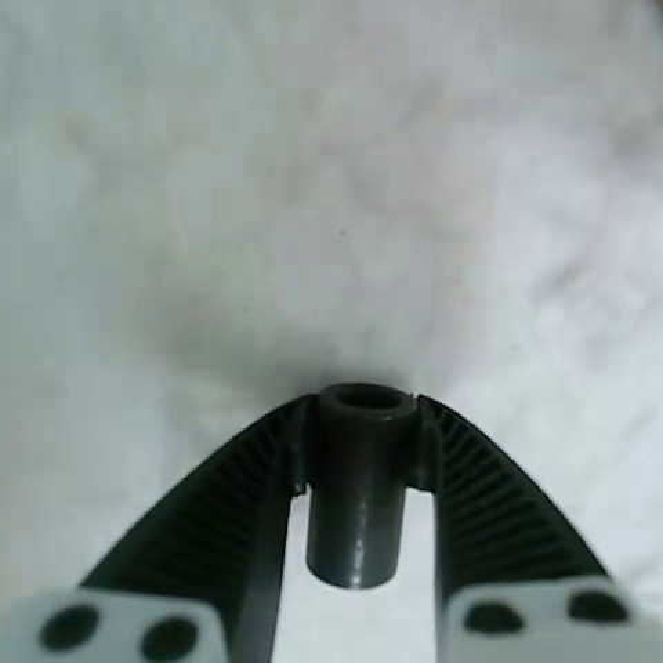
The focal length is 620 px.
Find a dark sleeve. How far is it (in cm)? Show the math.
Location: (361, 486)
Edge pixels: (370, 384), (370, 589)
Apparent size = 589 - 384 = 205 px
Real size ≈ 4.0 cm
Depth = focal length × real size / apparent size = 620 × 4.0 / 205 = 12.1 cm
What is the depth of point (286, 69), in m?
0.111
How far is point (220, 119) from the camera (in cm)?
11.3
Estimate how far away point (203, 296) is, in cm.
12.2
